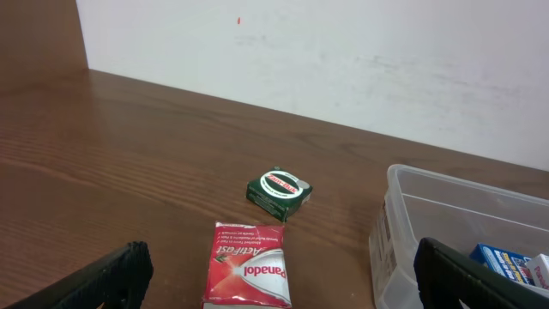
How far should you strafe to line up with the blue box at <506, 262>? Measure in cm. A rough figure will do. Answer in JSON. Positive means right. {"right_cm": 25}
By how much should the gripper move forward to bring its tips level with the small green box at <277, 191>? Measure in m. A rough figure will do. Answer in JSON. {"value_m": 0.22}
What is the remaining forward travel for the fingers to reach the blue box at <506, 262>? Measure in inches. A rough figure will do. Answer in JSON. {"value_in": 6}
